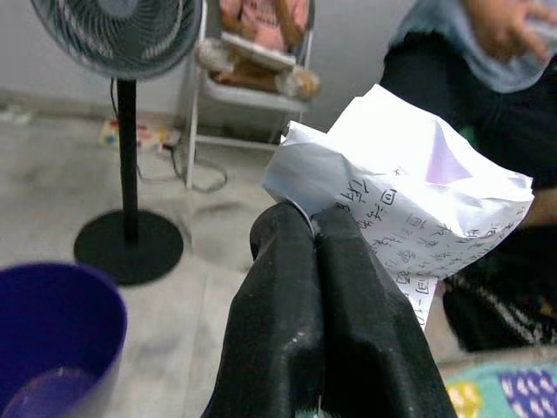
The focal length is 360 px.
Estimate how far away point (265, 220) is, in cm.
8.9
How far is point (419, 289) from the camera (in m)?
0.118
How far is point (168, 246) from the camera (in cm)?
102.1
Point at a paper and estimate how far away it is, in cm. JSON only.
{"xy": [432, 205], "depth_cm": 9.5}
